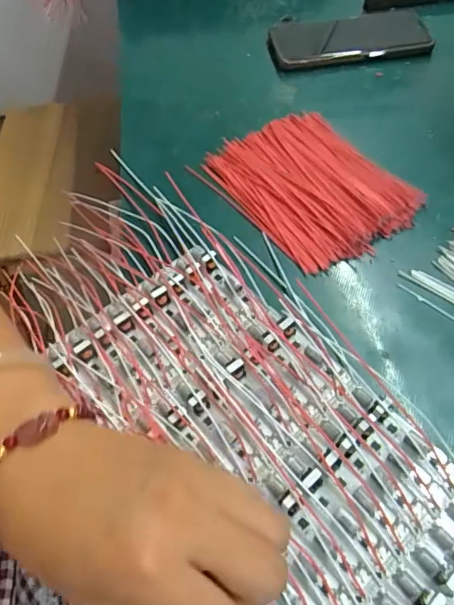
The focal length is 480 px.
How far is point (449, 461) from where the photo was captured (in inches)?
10.53

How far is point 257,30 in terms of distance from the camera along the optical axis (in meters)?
0.600

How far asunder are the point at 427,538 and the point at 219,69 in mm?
635

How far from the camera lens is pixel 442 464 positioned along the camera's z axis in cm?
26.6

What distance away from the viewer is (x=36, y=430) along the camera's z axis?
0.206 meters

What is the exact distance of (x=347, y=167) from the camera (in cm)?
38.8

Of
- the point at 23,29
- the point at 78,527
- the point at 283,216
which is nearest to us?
the point at 78,527

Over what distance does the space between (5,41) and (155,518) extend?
2.048 metres

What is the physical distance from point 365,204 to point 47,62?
72.61 inches

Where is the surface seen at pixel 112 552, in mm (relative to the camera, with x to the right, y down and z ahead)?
(-39, 86, 167)

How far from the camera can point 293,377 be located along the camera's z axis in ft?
0.980

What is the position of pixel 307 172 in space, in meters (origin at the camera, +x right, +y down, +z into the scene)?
(0.064, -0.103, 0.386)

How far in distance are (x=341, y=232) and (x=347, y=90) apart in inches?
10.09

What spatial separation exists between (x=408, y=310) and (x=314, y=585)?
0.594 feet

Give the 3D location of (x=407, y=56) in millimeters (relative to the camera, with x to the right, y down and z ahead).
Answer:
(185, -252, 496)

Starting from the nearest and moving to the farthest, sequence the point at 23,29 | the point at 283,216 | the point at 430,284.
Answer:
the point at 430,284 < the point at 283,216 < the point at 23,29

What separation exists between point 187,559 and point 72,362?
159 mm

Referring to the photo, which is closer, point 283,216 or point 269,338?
point 269,338

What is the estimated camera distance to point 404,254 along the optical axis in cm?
35.6

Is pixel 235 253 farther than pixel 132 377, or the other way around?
pixel 235 253

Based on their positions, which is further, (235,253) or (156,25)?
(156,25)

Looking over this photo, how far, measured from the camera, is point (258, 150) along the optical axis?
1.334 feet

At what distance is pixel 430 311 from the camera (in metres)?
0.325
